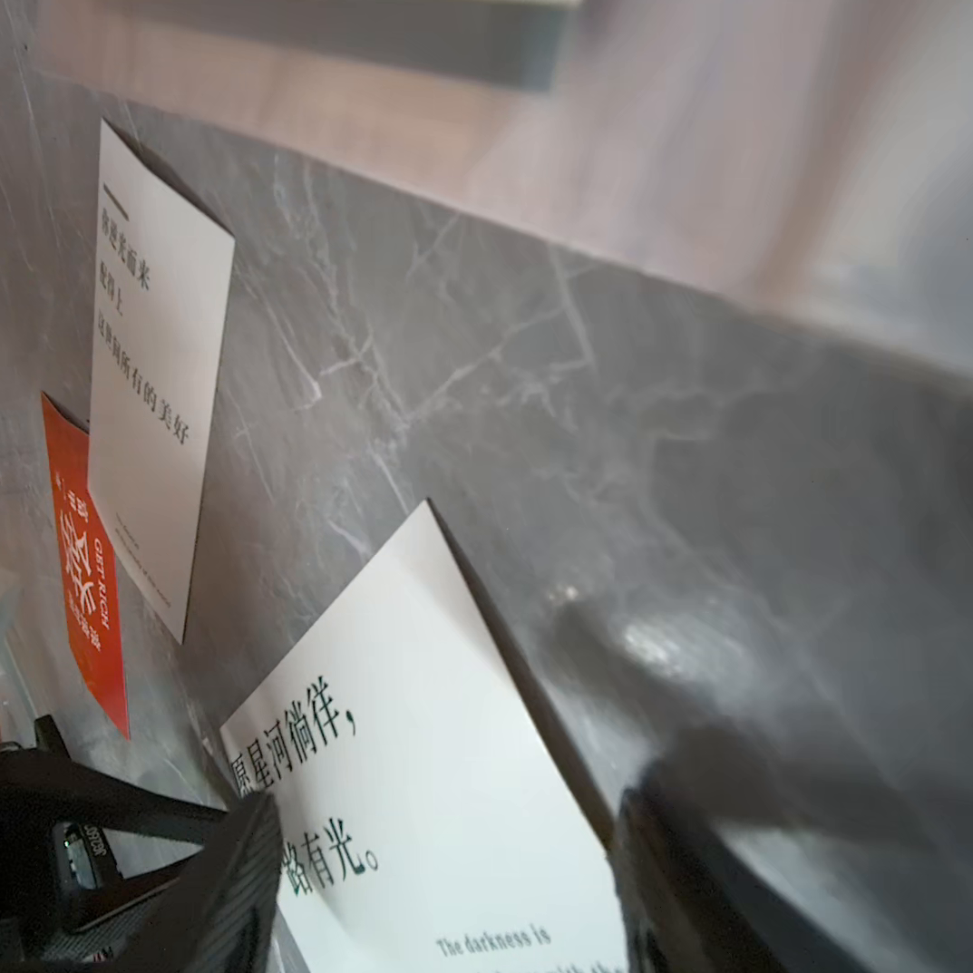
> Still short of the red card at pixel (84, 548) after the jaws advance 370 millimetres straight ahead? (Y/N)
N
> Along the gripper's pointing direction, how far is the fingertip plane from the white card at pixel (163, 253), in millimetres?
approx. 121 millimetres
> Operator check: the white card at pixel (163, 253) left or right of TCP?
left
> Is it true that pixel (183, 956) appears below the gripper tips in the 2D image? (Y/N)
Y
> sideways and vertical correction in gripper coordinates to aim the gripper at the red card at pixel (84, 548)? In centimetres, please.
left by 17.4 centimetres; down by 7.0 centimetres
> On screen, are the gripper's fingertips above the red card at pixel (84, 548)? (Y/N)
N
